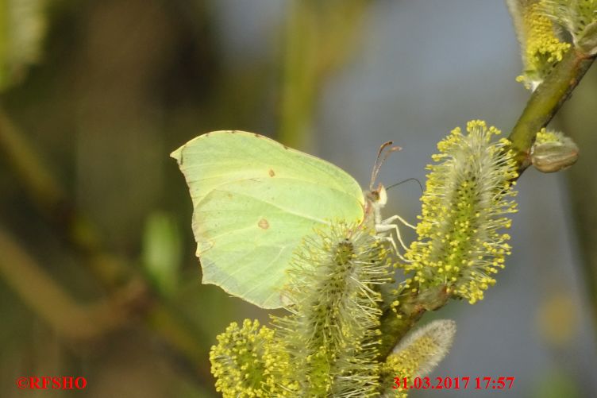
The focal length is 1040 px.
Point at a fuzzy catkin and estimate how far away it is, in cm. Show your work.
Pixel: (464, 214)
Endpoints: (450, 293), (483, 121)
Apparent span = sqrt((483 - 450)**2 + (293 - 121)**2) = 175 px
True span ~ 2.3 cm
Distance from the camera = focal length * true span / apparent span = 1040 * 2.3 / 175 = 13.7 cm
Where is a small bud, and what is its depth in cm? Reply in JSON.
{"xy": [553, 152], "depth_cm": 13.0}
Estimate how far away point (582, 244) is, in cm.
16.5
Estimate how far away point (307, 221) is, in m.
0.180
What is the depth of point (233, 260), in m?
0.180
